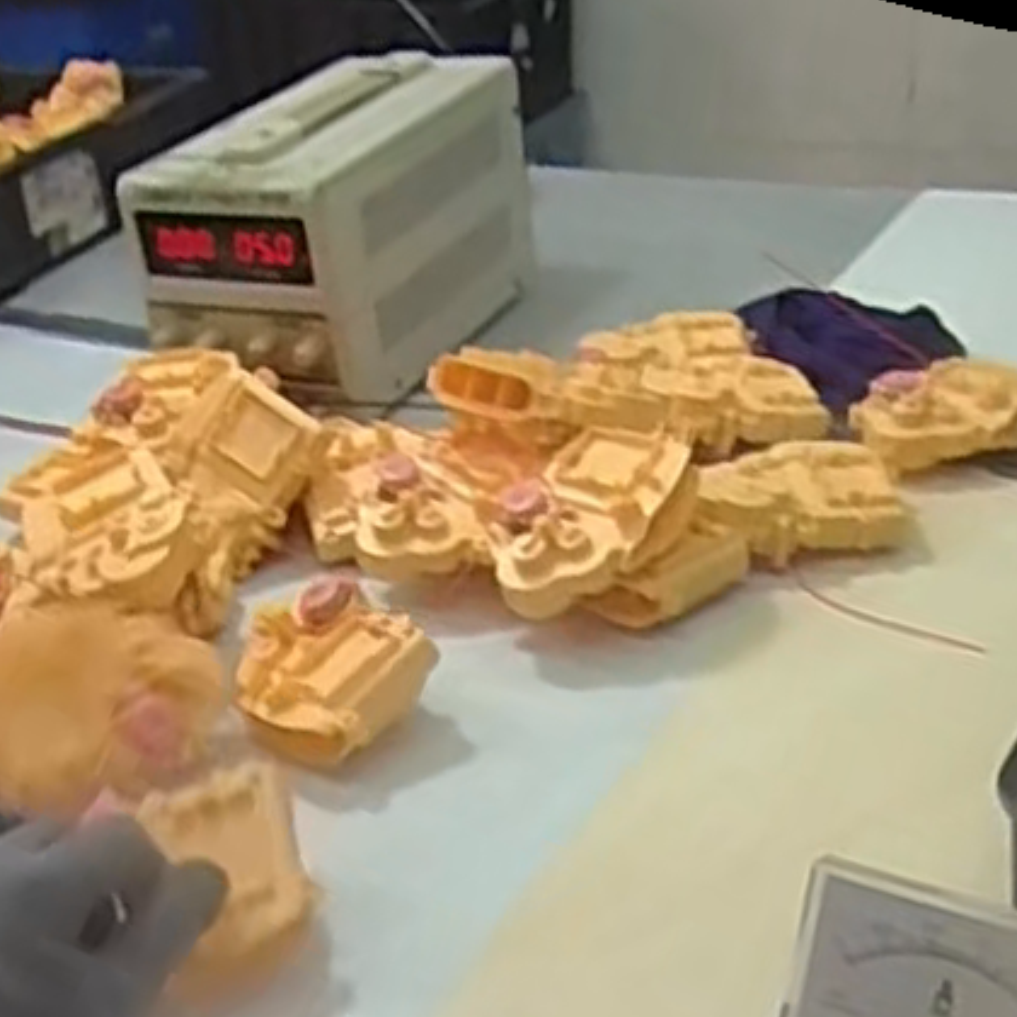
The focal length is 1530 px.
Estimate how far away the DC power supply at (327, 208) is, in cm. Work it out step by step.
Opposite edges: (120, 218), (531, 218)
True size ~ 25.4 cm
Size in the image = 531 - 120 = 411 px
Depth = focal length * true size / size in the image = 1530 * 25.4 / 411 = 94.6 cm
